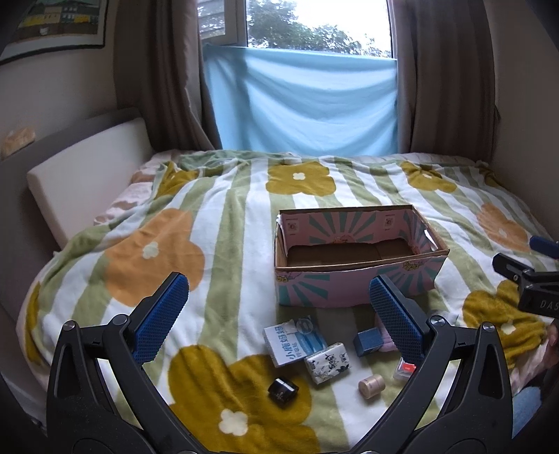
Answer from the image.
(1) In this picture, how far from the camera is pixel column 314, row 129? Answer in a sentence.
Solution: The z-distance from the camera to pixel column 314, row 129 is 114.8 centimeters.
(2) How much distance separates the camera from the patterned packet at pixel column 327, row 361? Answer in a sentence.
Solution: The distance between the lens and the patterned packet at pixel column 327, row 361 is 25.5 centimeters.
(3) What distance is the blanket at pixel column 227, row 217 from the camera at? Answer in a sentence.
Solution: The distance from the camera to the blanket at pixel column 227, row 217 comes out to 54.8 centimeters.
(4) How much distance lies between the tissue pack at pixel column 295, row 339 and pixel column 262, row 282, point to point? Answer in a sentence.
Solution: The straight-line distance between the tissue pack at pixel column 295, row 339 and pixel column 262, row 282 is 14.7 centimeters.
(5) Please verify whether the lens is less than 230 centimeters from pixel column 280, row 117. (Y/N)
Solution: Y
(6) How far apart, point to point, are pixel column 280, row 117 and pixel column 164, row 100? Answer in a sentence.
Solution: The actual distance between pixel column 280, row 117 and pixel column 164, row 100 is close to 64.7 centimeters.
(7) Where along the depth axis is the tissue pack at pixel column 295, row 339, counting from the camera? Answer in a sentence.
Solution: From the viewpoint of this photo, the tissue pack at pixel column 295, row 339 is 28.8 centimeters away.
